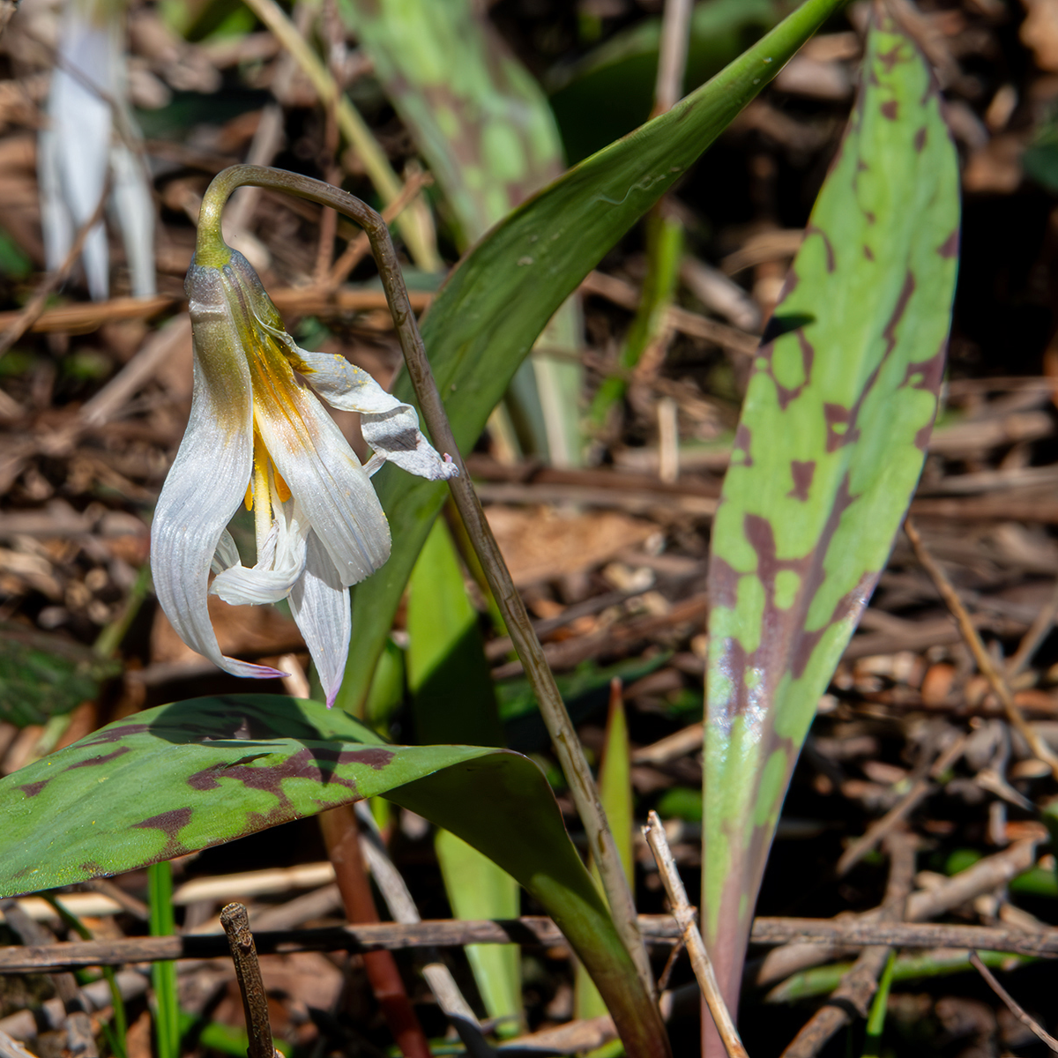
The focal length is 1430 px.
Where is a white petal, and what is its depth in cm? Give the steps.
Position in the image: (204, 502)
Edge pixels: (190, 645), (222, 333)
Size in pixels = sqrt((222 - 190)^2 + (645 - 333)^2) = 314 px
Real size ≈ 2.4 cm
Depth = focal length * real size / size in pixels = 1430 * 2.4 / 314 = 10.9 cm
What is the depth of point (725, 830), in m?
0.136
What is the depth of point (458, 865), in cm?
15.4
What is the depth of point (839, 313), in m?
0.147
